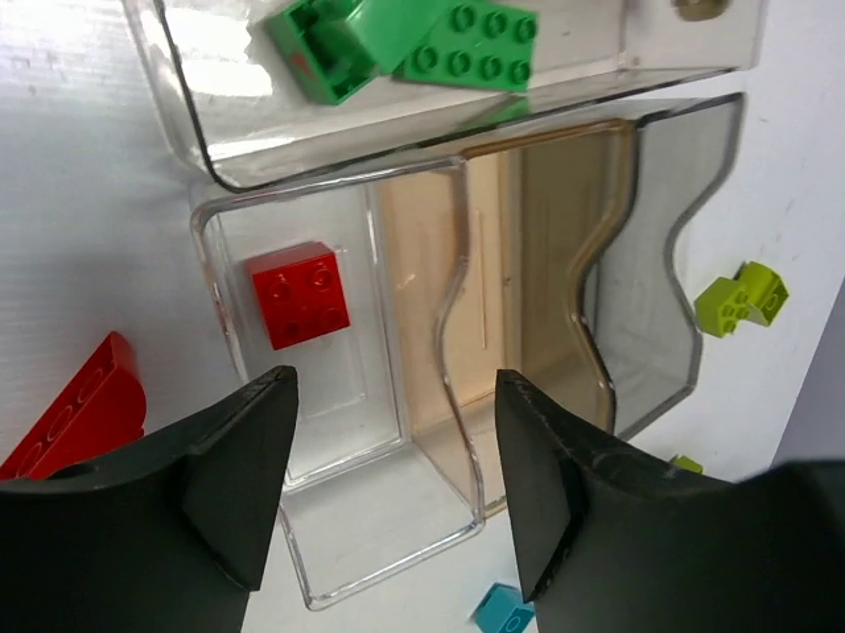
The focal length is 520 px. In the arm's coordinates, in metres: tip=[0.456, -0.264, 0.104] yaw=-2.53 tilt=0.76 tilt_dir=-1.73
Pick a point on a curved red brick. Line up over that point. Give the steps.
Curved red brick: pixel (73, 408)
Where the gripper would land: (309, 315)
Offset right in the image ≈ -0.081 m
Offset up in the image ≈ -0.019 m
Image right, in the arm's axes = (cos(yaw), sin(yaw)) = (cos(-2.53), sin(-2.53)) = (-0.819, -0.574)
Image up, in the arm's axes = (-sin(yaw), cos(yaw)) = (0.574, -0.819)
Move = offset right × image right + offset up × image up = -0.081 × (-0.819, -0.574) + (-0.019) × (0.574, -0.819) = (0.055, 0.062) m
Goal = tip + move = (0.456, -0.264) + (0.055, 0.062) = (0.511, -0.202) m
Distance to move = √(0.055² + 0.062²) = 0.083 m
Lined up before moving (within 0.02 m)? 0.083 ≥ 0.02, so no
